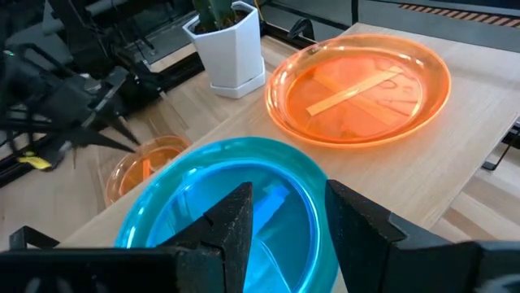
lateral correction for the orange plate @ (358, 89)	Right.
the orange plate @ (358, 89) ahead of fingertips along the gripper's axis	15.2 cm.
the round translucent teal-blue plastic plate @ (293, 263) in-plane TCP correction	Right: 0.5 cm, then down: 5.8 cm.
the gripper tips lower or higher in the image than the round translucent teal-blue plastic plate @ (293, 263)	Higher.
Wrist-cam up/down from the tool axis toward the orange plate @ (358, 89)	Up.
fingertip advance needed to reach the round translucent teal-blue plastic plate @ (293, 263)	2.1 cm.
